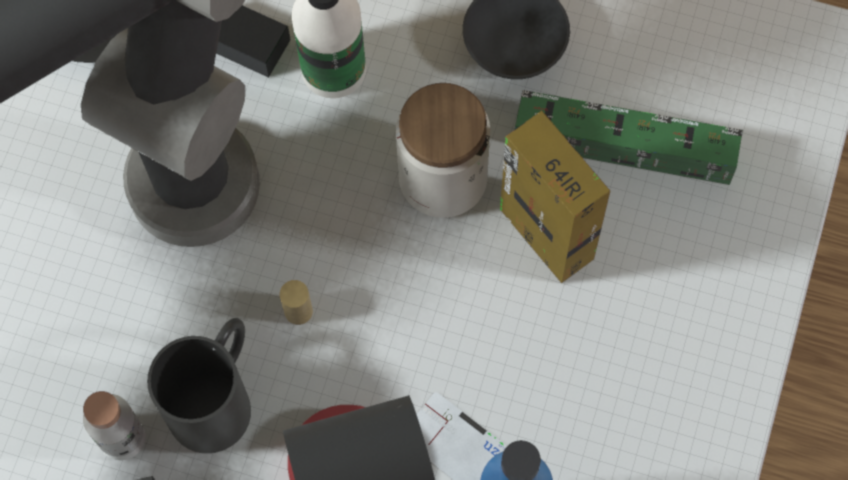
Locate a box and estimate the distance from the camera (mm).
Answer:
[552,196], 1496 mm

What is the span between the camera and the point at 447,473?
5.199ft

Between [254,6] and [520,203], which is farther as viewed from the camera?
[254,6]

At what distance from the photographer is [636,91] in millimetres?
1711

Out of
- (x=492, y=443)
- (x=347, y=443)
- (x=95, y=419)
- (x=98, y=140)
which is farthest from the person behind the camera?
(x=98, y=140)

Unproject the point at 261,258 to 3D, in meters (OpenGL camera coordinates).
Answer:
(-0.152, -0.017, -1.657)

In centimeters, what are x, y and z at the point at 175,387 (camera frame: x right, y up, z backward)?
(-22.4, -13.3, -160.0)

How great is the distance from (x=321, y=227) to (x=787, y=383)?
90.8 centimetres

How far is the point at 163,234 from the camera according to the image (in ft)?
5.373

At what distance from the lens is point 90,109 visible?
1.475 metres

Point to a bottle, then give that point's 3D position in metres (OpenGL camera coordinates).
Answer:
(113,425), at (-0.265, -0.158, -1.511)

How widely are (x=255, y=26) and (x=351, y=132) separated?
0.452 ft

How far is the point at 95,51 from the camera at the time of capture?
5.635 ft

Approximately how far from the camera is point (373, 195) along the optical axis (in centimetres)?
167.7

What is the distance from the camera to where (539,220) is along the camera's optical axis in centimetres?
157.6

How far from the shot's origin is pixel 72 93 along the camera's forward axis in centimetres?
171.7

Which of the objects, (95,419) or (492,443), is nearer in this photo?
(95,419)

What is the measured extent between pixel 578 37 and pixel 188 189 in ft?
1.367

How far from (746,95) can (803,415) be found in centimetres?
74.2
